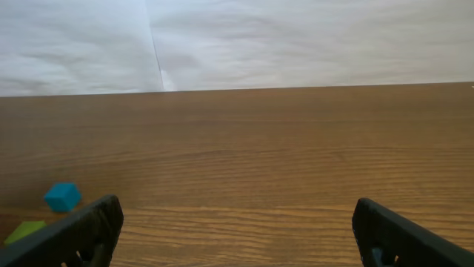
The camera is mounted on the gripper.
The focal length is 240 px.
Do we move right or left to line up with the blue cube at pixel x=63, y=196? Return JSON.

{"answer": "left"}

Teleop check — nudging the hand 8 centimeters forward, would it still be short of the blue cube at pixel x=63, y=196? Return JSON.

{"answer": true}

